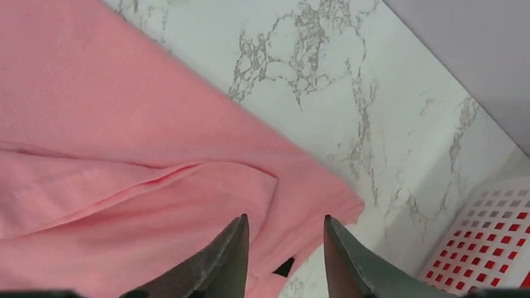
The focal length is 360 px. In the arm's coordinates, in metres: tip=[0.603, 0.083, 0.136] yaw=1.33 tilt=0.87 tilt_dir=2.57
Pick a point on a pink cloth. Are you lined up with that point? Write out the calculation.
Pink cloth: at (129, 161)
Where the gripper would land, going straight down: (230, 198)
Gap right in the image ≈ -0.064 m
Gap up in the image ≈ 0.026 m
Image right, in the arm's axes = (cos(yaw), sin(yaw)) = (cos(1.33), sin(1.33)) = (0.238, 0.971)
Image up, in the arm's axes = (-sin(yaw), cos(yaw)) = (-0.971, 0.238)
Move = gap right × image right + gap up × image up = -0.064 × (0.238, 0.971) + 0.026 × (-0.971, 0.238) = (-0.040, -0.056) m
Target = tip + move = (0.603, 0.083) + (-0.040, -0.056) = (0.563, 0.027) m
Distance to move = √((-0.040)² + (-0.056)²) = 0.069 m
Lined up (within 0.02 m)? 0.069 ≥ 0.02, so no
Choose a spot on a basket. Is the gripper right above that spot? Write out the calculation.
Basket: at (509, 219)
Where the gripper would land, going straight down: (230, 198)
Gap right in the image ≈ 0.184 m
Gap up in the image ≈ -0.018 m
Image right, in the arm's axes = (cos(yaw), sin(yaw)) = (cos(1.33), sin(1.33)) = (0.238, 0.971)
Image up, in the arm's axes = (-sin(yaw), cos(yaw)) = (-0.971, 0.238)
Move = gap right × image right + gap up × image up = 0.184 × (0.238, 0.971) + (-0.018) × (-0.971, 0.238) = (0.061, 0.174) m
Target = tip + move = (0.603, 0.083) + (0.061, 0.174) = (0.664, 0.257) m
Distance to move = √(0.061² + 0.174²) = 0.184 m
Lined up (within 0.02 m)? 0.184 ≥ 0.02, so no
